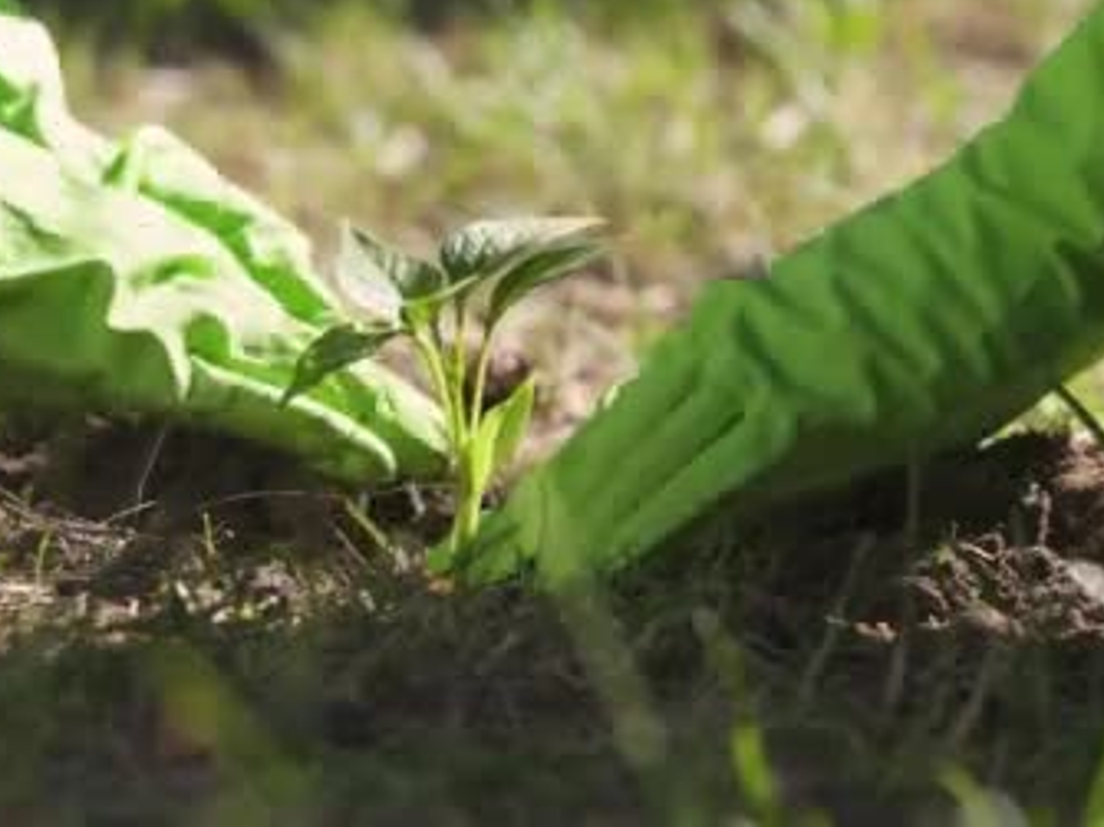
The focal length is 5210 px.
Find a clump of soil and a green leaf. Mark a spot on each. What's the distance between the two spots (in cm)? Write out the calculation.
Clump of soil: pixel (1016, 541), depth ≈ 145.3 cm
Green leaf: pixel (512, 242), depth ≈ 143.5 cm
Difference in the image plane ≈ 16.3 cm
Depth difference = 145.3 − 143.5 = 1.8 cm
Distance = √(difference in the image plane² + depth difference²) = √(16.3² + 1.8²) = 16.4 cm
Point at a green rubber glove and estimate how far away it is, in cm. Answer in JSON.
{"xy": [950, 285], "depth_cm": 141.9}
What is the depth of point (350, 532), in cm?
151.6
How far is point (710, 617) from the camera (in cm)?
135.9
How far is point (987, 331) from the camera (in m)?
1.421
